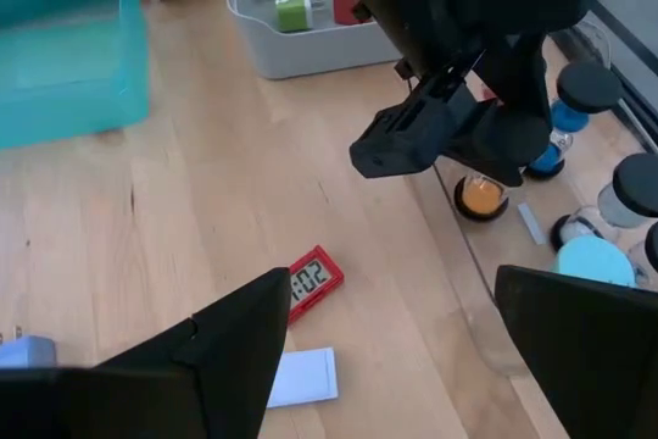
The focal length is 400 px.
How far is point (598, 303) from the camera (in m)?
0.072
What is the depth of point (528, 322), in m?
0.091
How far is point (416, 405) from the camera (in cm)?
28.7
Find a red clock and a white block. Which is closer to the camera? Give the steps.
Red clock: pixel (308, 281), depth ≈ 31.5 cm
White block: pixel (299, 374), depth ≈ 28.0 cm
Compare the depths: 28.0 < 31.5
Answer: white block
